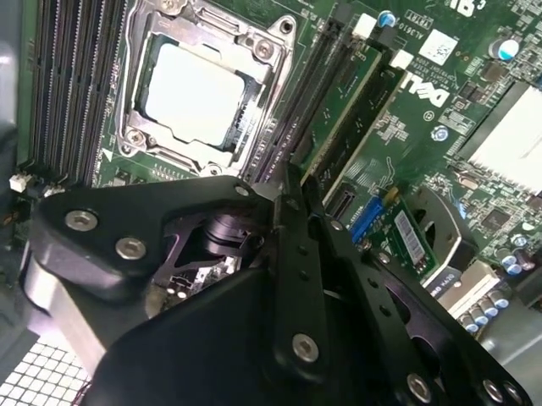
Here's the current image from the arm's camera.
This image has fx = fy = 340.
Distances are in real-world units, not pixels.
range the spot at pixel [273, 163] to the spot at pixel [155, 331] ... 13.4 centimetres
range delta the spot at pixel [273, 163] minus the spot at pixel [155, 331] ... 12.4 centimetres
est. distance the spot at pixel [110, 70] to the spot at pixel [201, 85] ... 4.9 centimetres
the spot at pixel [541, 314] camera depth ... 20.2 centimetres
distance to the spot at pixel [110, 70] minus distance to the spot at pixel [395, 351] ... 9.5 centimetres
